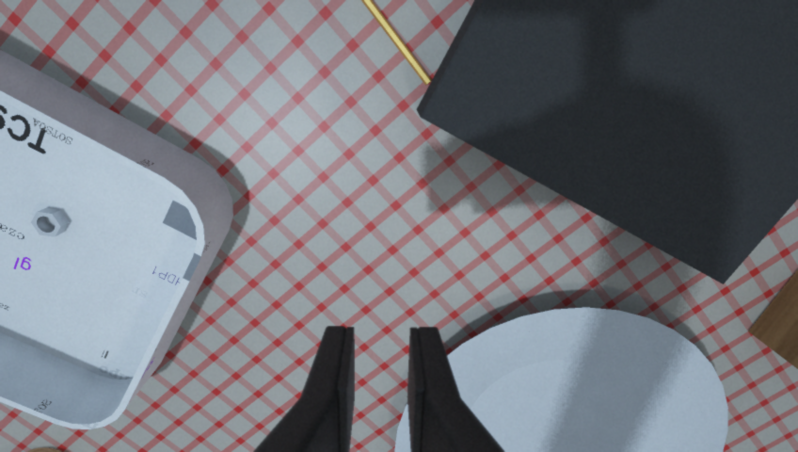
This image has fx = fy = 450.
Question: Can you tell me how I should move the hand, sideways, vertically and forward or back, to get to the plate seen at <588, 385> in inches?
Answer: right by 4.9, down by 4.2, forward by 4.8

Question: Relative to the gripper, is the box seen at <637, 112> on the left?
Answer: no

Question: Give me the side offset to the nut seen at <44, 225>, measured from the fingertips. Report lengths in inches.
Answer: left by 7.0

